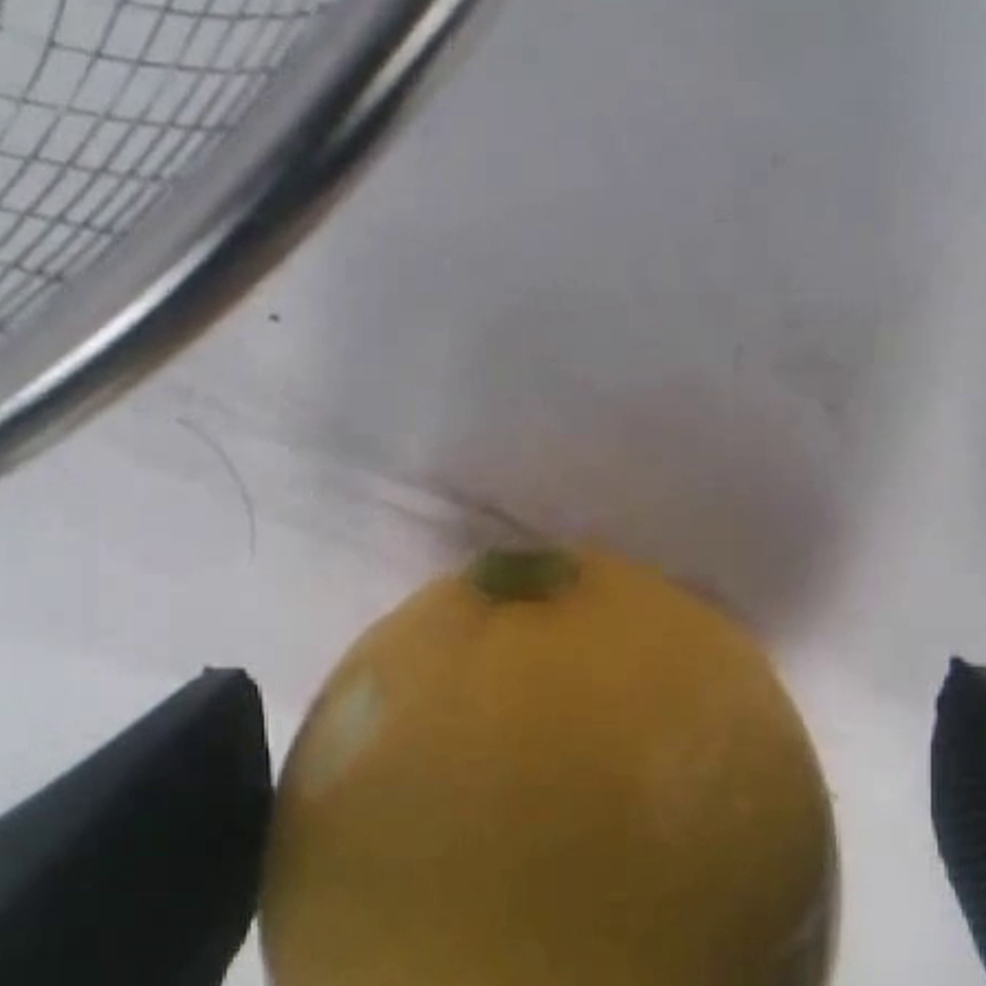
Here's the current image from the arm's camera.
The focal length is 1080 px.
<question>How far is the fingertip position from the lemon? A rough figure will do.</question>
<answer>about 0.03 m</answer>
